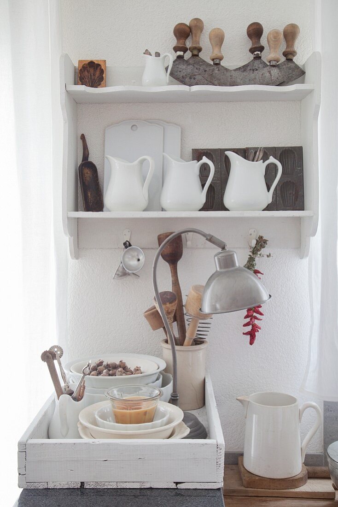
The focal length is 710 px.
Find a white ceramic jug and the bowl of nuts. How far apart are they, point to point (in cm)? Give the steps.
White ceramic jug: at (274, 434), depth ≈ 143.6 cm
Bowl of nuts: at (116, 369), depth ≈ 144.8 cm
Difference in the image plane ≈ 34.7 cm
Depth difference = 144.8 - 143.6 = 1.2 cm
Total distance = √(difference in the image plane² + depth difference²) = √(34.7² + 1.2²) = 34.7 cm
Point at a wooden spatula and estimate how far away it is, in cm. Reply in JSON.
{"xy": [172, 262], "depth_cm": 159.8}
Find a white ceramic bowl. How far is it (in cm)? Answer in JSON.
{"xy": [175, 433], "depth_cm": 127.8}
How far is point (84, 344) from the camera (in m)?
1.664
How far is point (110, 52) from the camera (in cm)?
164.3
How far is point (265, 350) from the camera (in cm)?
165.1
